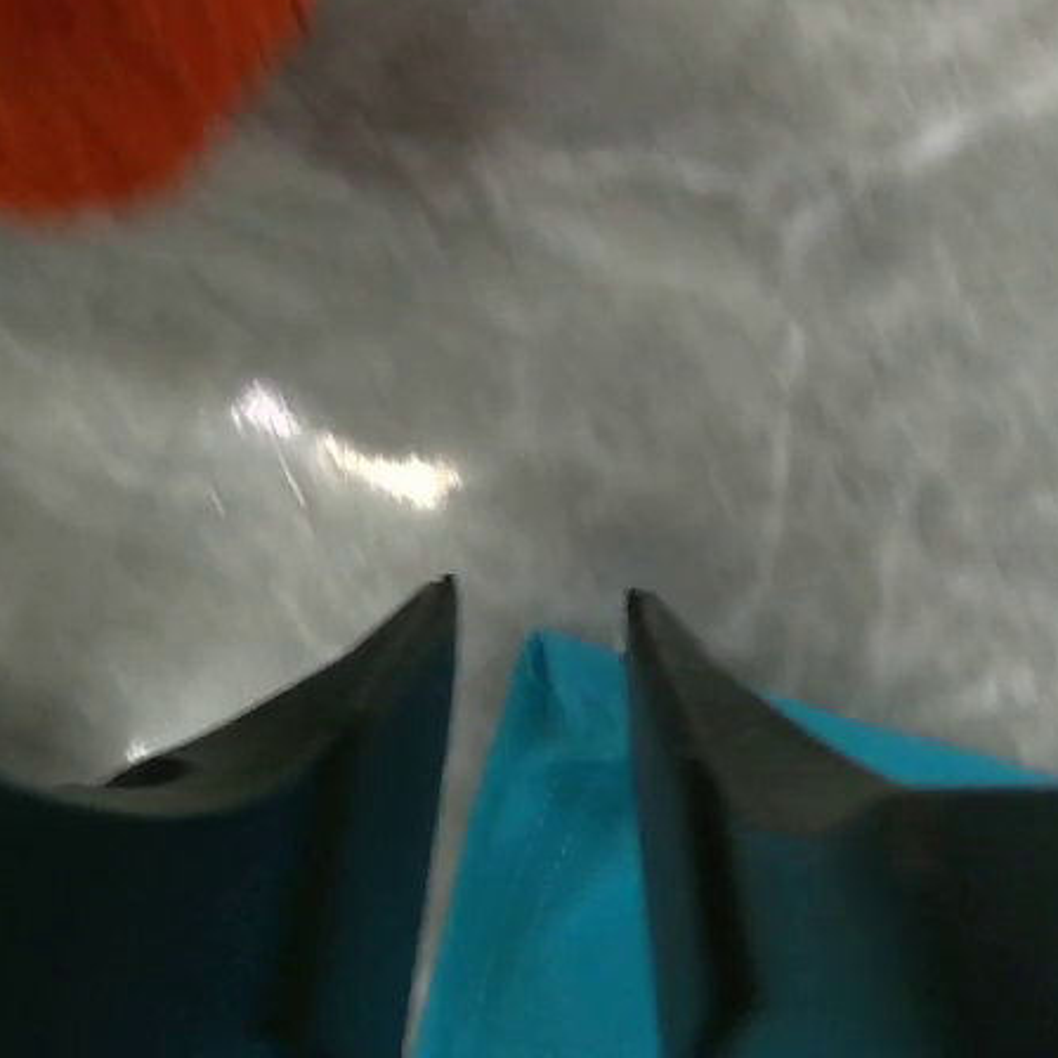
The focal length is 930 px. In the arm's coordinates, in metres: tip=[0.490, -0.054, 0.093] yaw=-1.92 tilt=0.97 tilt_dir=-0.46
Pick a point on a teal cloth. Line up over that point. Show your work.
Teal cloth: pixel (541, 969)
Where the gripper would land: (505, 594)
Gap right in the image ≈ 0.010 m
Gap up in the image ≈ -0.090 m
Image right, in the arm's axes = (cos(yaw), sin(yaw)) = (cos(-1.92), sin(-1.92)) = (-0.342, -0.940)
Image up, in the arm's axes = (-sin(yaw), cos(yaw)) = (0.940, -0.342)
Move = gap right × image right + gap up × image up = 0.010 × (-0.342, -0.940) + (-0.090) × (0.940, -0.342) = (-0.088, 0.021) m
New position = tip + move = (0.490, -0.054) + (-0.088, 0.021) = (0.402, -0.033) m
Length of the move = √((-0.088)² + 0.021²) = 0.090 m
Already lined up (within 0.02 m)? 0.090 ≥ 0.02, so no
